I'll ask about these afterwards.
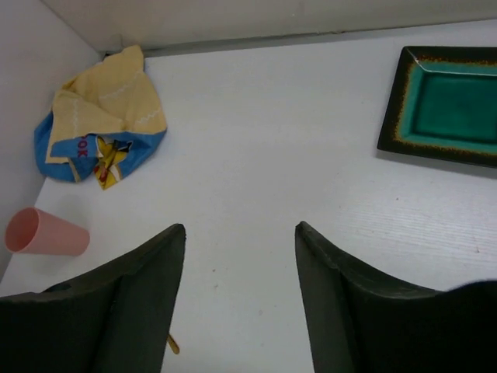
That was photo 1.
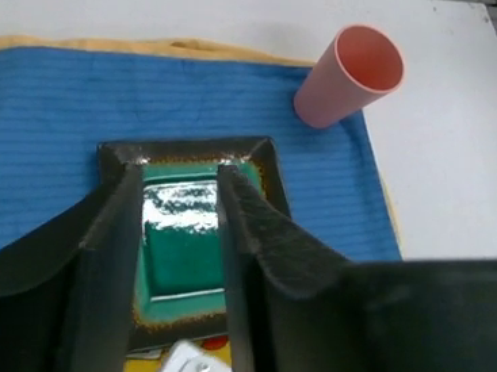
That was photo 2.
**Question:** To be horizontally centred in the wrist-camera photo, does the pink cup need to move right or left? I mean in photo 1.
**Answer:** right

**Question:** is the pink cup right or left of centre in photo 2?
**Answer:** right

